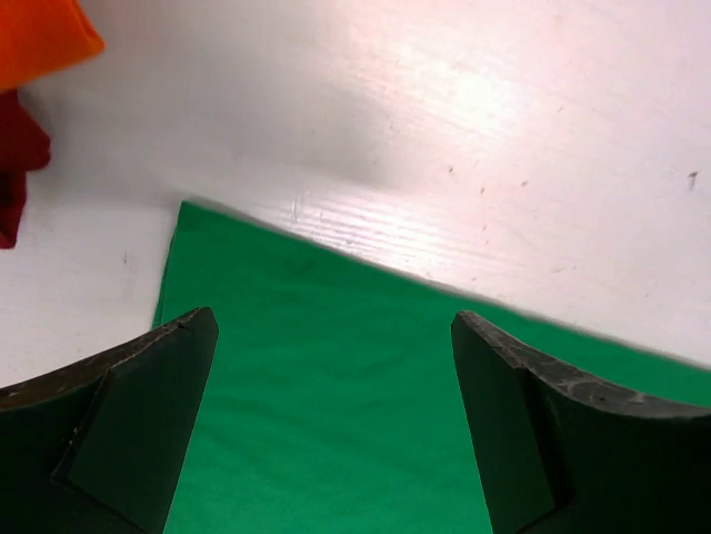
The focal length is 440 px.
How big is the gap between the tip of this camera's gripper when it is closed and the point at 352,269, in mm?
65

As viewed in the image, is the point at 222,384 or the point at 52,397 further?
the point at 222,384

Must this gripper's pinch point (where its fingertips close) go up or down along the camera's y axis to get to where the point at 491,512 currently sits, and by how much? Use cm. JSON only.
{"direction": "down", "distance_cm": 4.4}

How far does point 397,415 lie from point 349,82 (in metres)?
0.18

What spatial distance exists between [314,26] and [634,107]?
14.5 centimetres

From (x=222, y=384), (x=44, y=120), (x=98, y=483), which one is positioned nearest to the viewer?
(x=98, y=483)

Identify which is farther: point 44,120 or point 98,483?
point 44,120

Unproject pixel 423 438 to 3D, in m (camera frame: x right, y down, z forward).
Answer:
(0.048, 0.104, 0.270)

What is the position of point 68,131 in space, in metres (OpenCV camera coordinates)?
(-0.108, -0.054, 0.167)

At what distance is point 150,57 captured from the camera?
15.9 cm

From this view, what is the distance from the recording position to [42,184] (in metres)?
0.17

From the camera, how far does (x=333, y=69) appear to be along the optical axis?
16.9 centimetres

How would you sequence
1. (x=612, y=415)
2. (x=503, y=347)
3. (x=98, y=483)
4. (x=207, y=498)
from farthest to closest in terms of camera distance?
(x=207, y=498) > (x=503, y=347) > (x=98, y=483) > (x=612, y=415)

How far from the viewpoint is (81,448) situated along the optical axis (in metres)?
0.08

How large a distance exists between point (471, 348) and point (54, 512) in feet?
0.34

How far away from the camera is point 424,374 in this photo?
0.812ft

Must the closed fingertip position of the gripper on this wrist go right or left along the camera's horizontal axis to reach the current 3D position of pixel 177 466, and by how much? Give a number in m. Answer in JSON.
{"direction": "left", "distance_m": 0.042}

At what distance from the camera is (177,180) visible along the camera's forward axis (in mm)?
181

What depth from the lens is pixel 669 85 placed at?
0.623ft

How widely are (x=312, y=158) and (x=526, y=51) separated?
97 millimetres

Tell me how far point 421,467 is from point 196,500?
144 mm

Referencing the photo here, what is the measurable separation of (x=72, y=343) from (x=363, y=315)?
5.62 inches

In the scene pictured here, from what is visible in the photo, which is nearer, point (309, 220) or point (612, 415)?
point (612, 415)

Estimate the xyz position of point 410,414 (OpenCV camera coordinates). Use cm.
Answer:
(3.8, 8.5, 26.0)

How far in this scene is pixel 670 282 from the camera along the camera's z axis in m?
0.24

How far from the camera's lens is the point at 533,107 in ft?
0.61

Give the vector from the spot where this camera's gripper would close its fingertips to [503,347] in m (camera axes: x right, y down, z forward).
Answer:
(0.043, 0.002, -0.044)
